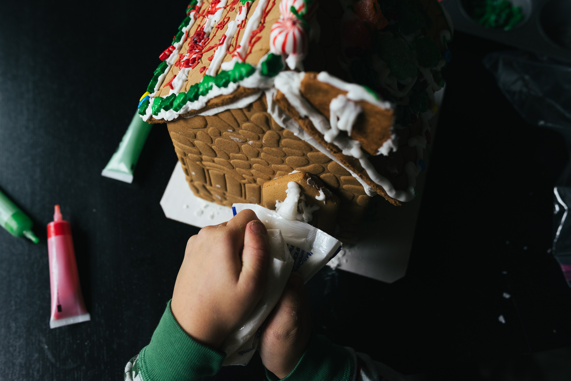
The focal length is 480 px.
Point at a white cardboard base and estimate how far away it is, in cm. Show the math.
Pixel: (357, 257)
Endpoints: (160, 205), (414, 234)
Size in pixels = sqrt((414 - 160)**2 + (234 - 205)**2) = 256 px
Actual size ~ 22.6 cm
Distance from the camera = focal length * actual size / size in pixels = 480 * 22.6 / 256 = 42.4 cm
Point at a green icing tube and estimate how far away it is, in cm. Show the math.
Pixel: (128, 151)
Endpoints: (114, 178), (142, 120)
Size in pixels = sqrt((142 - 114)**2 + (178 - 120)**2) = 64 px
Actual size ~ 5.9 cm
Distance from the camera = focal length * actual size / size in pixels = 480 * 5.9 / 64 = 44.2 cm
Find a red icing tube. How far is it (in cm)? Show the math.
Pixel: (63, 275)
Endpoints: (55, 205), (69, 324)
Size in pixels = sqrt((69 - 55)**2 + (324 - 205)**2) = 120 px
Actual size ~ 9.9 cm
Distance from the camera = focal length * actual size / size in pixels = 480 * 9.9 / 120 = 39.6 cm
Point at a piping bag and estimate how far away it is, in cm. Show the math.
Pixel: (282, 262)
Endpoints: (237, 364), (297, 185)
Size in pixels = sqrt((297 - 237)**2 + (364 - 185)**2) = 189 px
Actual size ~ 12.0 cm
Distance from the camera = focal length * actual size / size in pixels = 480 * 12.0 / 189 = 30.5 cm
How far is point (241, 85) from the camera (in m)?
0.24
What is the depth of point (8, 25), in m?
0.50
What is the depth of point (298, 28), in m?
0.24
